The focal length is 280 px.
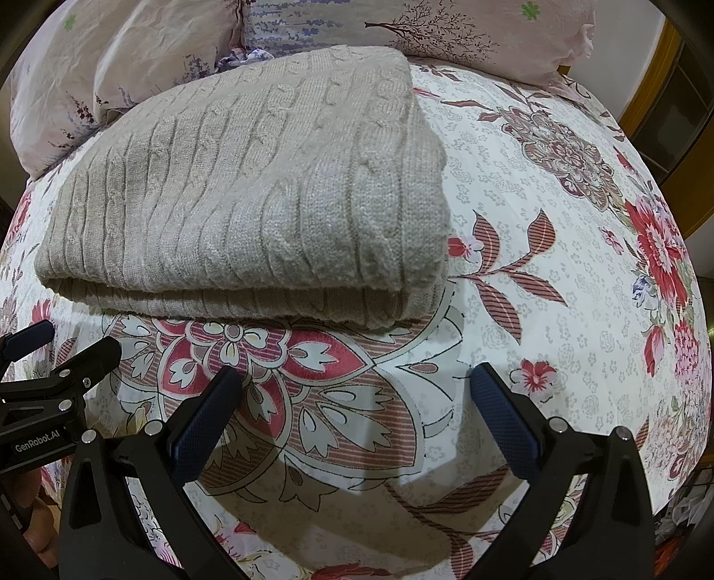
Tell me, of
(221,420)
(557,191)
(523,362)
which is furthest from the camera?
(557,191)

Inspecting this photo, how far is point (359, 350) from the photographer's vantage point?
0.110 metres

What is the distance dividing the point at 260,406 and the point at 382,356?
2.15 inches

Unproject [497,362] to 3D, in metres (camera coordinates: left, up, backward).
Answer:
(-0.061, -0.030, -0.106)

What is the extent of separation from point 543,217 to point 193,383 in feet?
0.694

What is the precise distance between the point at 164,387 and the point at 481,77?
38.4 cm

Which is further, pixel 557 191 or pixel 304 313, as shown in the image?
pixel 557 191

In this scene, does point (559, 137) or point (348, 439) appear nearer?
point (348, 439)

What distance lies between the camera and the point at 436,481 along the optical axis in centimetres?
8.8

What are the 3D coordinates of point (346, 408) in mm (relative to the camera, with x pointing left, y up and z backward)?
(4, -45, -101)

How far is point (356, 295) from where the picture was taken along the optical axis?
0.097 meters

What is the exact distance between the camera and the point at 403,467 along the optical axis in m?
0.091

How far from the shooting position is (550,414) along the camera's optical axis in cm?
9.5

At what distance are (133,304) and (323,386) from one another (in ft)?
0.358

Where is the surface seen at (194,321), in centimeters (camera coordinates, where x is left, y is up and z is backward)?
(7.8, -1.4, -11.4)

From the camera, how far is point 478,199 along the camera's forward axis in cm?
14.0

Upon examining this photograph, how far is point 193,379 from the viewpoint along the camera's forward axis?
0.104 meters

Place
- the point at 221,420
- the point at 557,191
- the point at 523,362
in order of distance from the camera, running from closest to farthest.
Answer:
1. the point at 221,420
2. the point at 523,362
3. the point at 557,191

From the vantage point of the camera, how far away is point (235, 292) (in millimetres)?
100

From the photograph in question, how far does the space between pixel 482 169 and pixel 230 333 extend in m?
0.172

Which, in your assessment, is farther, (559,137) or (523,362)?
(559,137)

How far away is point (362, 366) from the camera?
10.7 centimetres

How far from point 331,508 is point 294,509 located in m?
0.015
